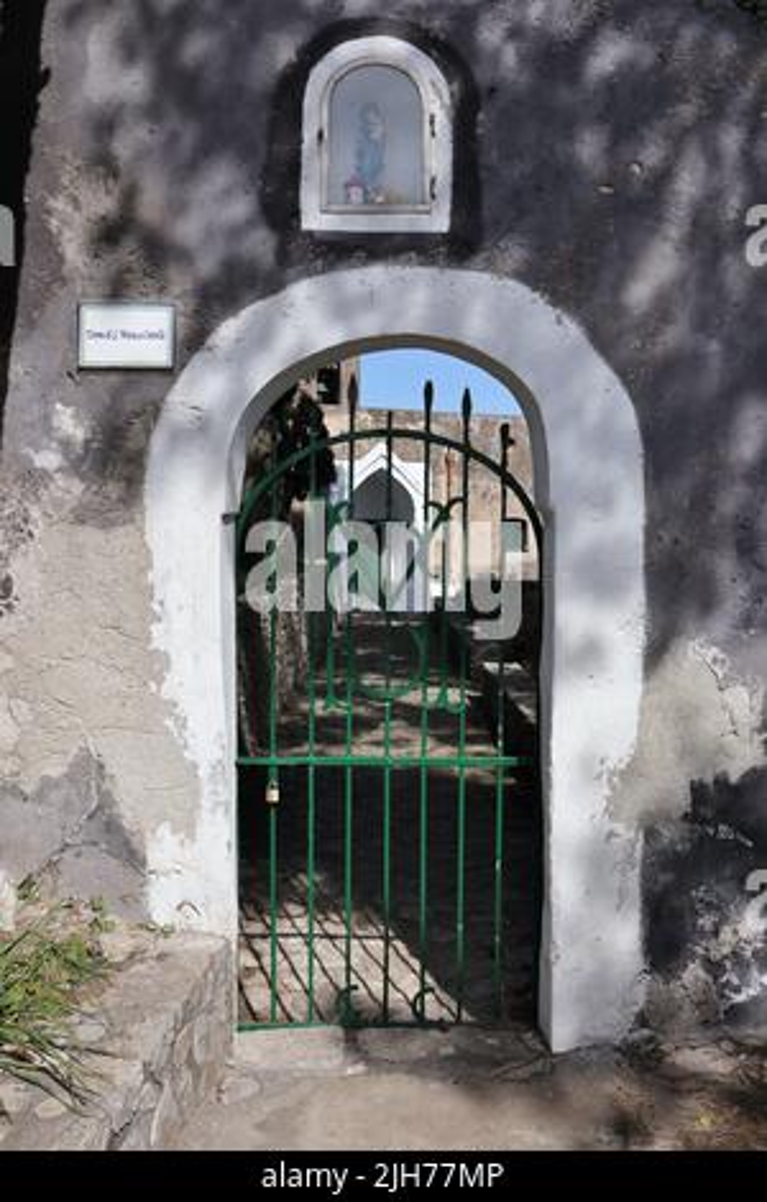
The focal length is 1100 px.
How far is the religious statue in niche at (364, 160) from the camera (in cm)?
370.1
